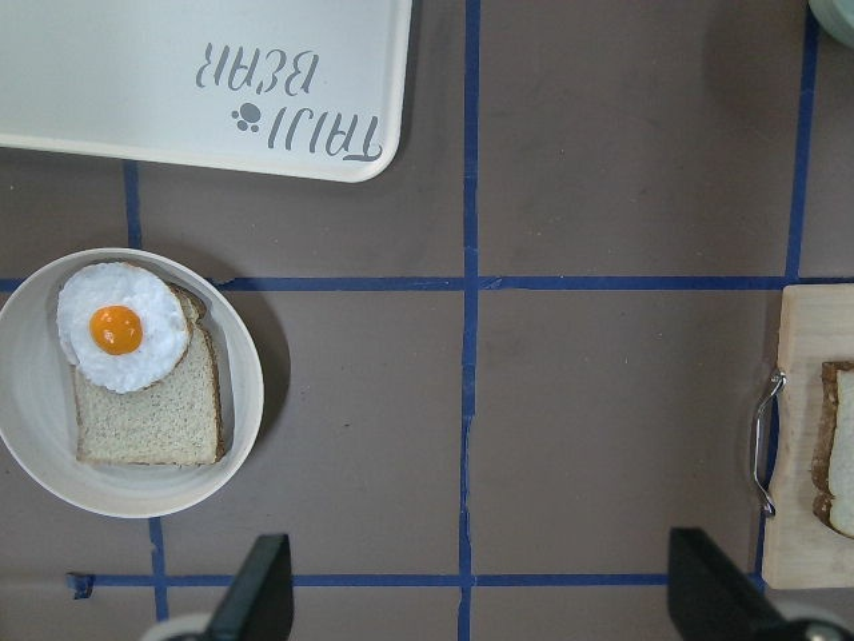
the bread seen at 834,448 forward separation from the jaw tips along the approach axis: 11.1 inches
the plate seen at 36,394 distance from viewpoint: 18.2 inches
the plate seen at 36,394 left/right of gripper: left
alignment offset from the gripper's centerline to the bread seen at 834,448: 11.0 inches to the right; 2.6 inches down
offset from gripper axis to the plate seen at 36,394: 12.1 inches to the left; 1.2 inches down
